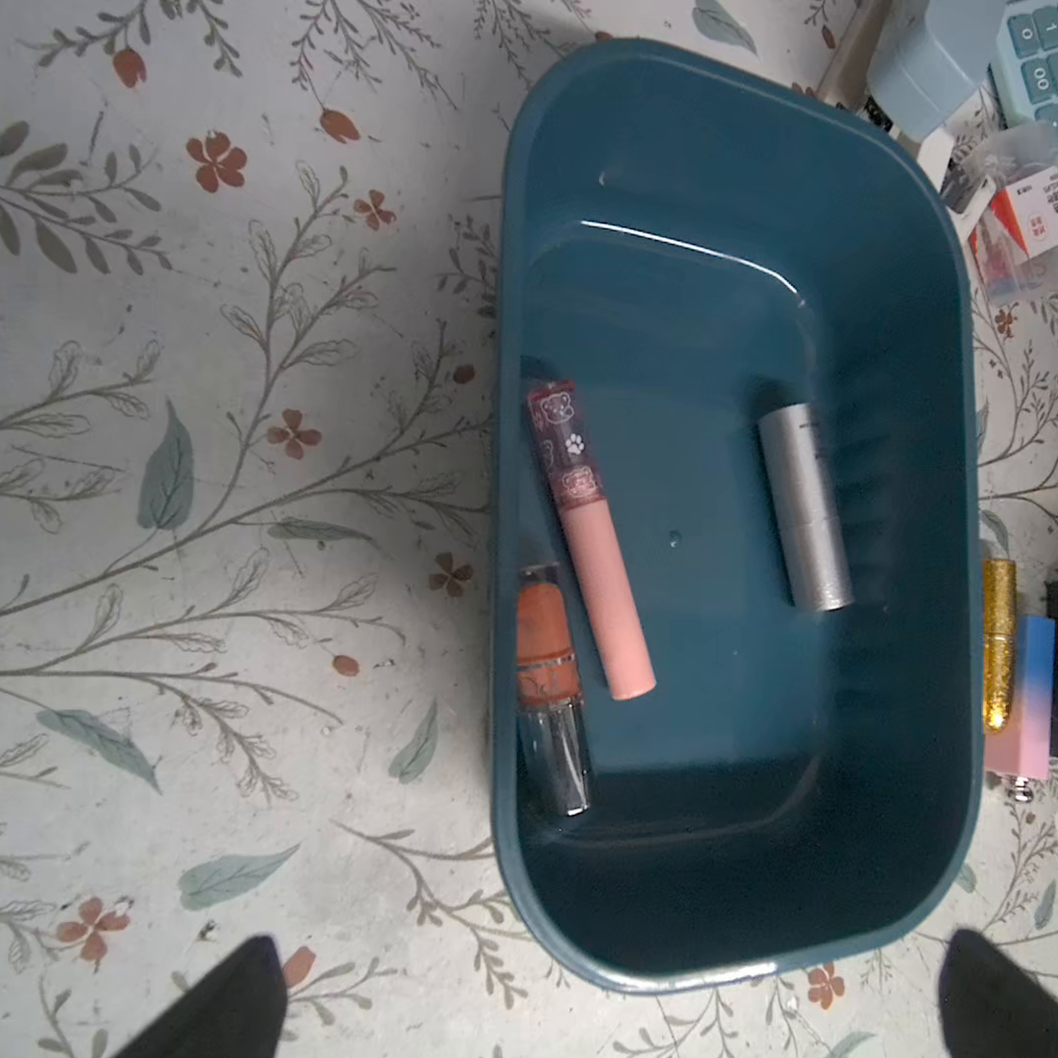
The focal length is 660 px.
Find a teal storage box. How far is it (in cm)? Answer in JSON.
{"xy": [735, 273], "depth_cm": 26.3}
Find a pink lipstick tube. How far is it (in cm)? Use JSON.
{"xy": [563, 449], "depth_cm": 21.8}
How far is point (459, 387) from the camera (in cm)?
22.6
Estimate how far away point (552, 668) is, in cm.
21.0
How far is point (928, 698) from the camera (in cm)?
23.2
